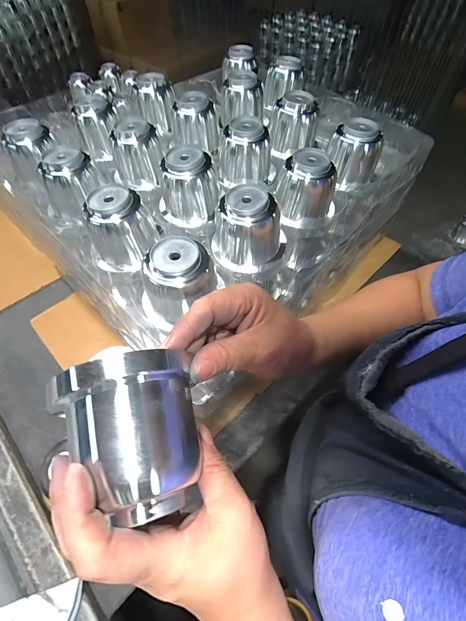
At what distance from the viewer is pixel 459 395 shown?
0.604 feet

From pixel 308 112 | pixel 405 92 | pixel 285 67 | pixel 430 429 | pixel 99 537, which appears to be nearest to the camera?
pixel 99 537

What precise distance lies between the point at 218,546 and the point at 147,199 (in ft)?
1.39

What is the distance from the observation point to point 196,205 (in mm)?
399

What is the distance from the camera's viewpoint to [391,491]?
0.19 metres

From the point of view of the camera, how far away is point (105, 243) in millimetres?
339

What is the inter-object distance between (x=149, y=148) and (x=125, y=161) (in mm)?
38

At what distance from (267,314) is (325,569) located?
0.15 meters

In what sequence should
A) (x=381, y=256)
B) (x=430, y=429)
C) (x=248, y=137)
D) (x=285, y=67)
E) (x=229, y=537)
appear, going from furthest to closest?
(x=381, y=256) > (x=285, y=67) > (x=248, y=137) > (x=430, y=429) > (x=229, y=537)

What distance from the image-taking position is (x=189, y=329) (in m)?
0.19

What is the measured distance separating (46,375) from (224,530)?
0.49m

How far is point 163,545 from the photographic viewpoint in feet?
0.52

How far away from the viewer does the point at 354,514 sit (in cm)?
18.9

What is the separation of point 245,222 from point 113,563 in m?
0.28

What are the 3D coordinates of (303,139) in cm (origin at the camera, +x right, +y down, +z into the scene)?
(11.4, -27.5, 49.0)

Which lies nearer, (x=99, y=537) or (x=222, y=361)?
(x=99, y=537)

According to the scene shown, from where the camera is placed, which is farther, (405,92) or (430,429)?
(405,92)

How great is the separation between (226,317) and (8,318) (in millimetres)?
592

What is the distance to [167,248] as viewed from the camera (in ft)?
0.96

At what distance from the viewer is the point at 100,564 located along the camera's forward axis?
0.14 meters

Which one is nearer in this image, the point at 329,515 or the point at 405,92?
the point at 329,515

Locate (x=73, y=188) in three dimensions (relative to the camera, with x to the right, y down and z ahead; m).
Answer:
(-0.202, -0.155, 0.390)

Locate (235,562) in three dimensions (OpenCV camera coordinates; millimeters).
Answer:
(1, 132, 167)
